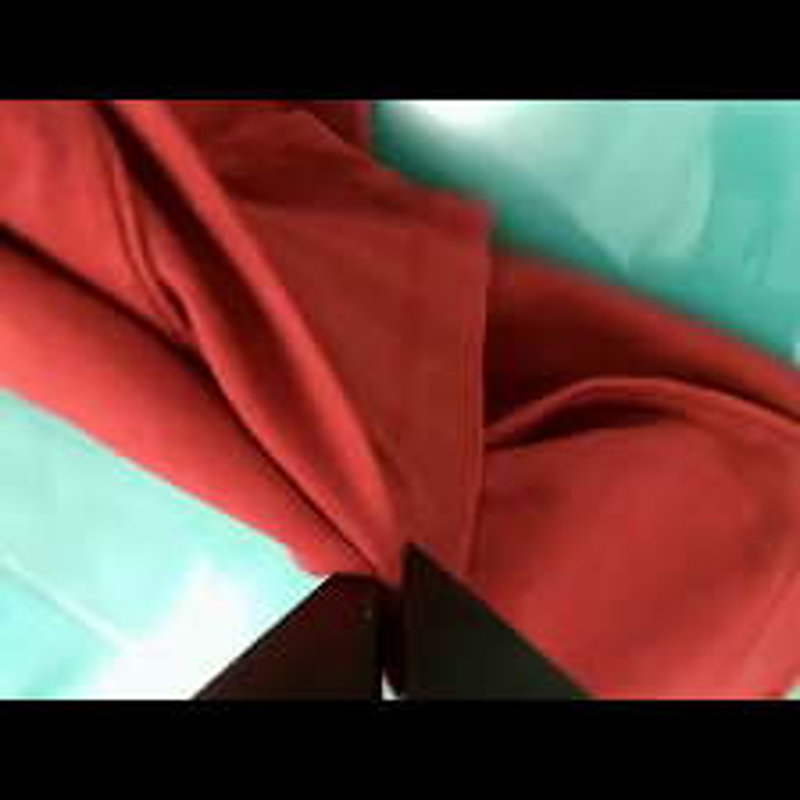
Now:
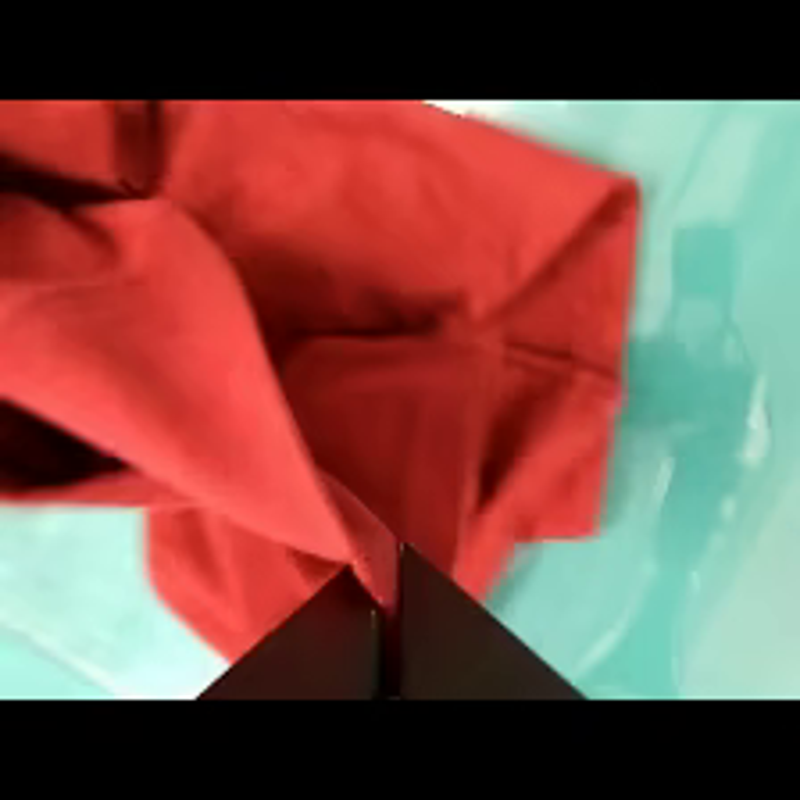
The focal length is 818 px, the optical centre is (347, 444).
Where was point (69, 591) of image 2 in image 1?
[96, 558]
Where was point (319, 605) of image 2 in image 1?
on the gripper
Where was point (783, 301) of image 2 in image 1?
out of view
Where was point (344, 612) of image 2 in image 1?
on the gripper
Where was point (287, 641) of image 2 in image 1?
on the gripper
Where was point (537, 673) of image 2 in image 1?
on the gripper
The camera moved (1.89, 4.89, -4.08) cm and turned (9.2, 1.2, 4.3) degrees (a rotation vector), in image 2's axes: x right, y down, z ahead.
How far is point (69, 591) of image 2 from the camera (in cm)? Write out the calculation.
In image 1: (96, 558)
Lens distortion: small
With the camera's turn undone = (96, 558) rotated by (-9.2, -1.2, -4.3) degrees = (82, 718)
Disparity in y = 718 - 591 = 127 px
Pixels from centre = 718 - 444 = 274 px
Depth = (focal length × move down - pixels from centre × move ahead) / disparity = (818 × 4.89 - 274 × (-4.08)) / 127 = (4000.02 - (-1117.92)) / 127 = 5117.94 / 127 = 40.3 cm
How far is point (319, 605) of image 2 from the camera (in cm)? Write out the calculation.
In image 1: it moves with the camera, so can't triangulate
Depth by eye ≈ 13.3 cm
